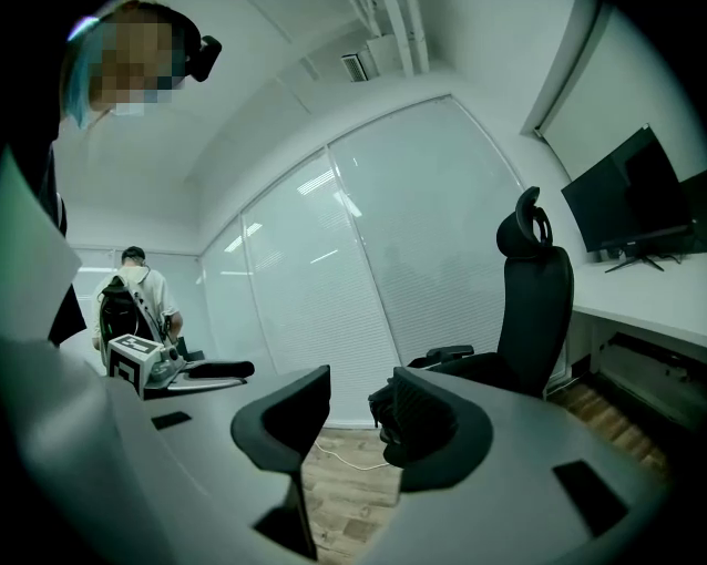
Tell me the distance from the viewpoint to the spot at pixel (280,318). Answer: Roughly 1.477 meters.
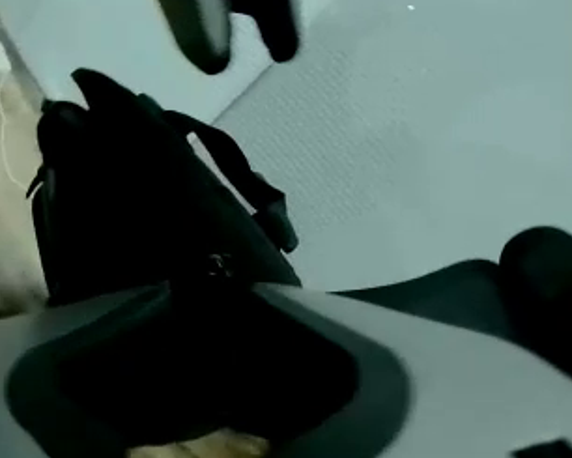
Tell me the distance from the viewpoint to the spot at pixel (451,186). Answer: Roughly 0.925 meters.
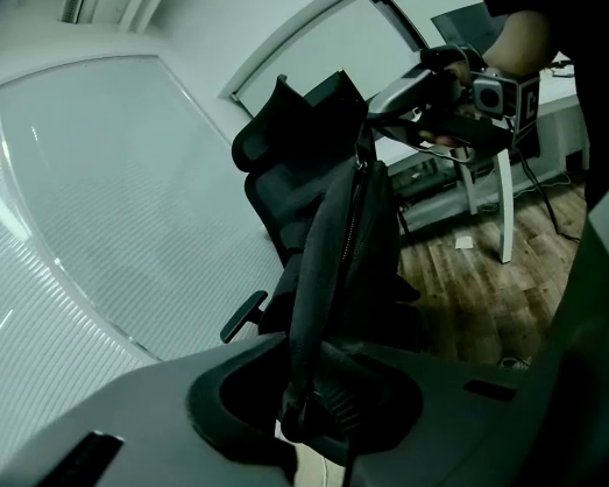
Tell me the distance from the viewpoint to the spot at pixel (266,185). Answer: Roughly 0.613 meters.
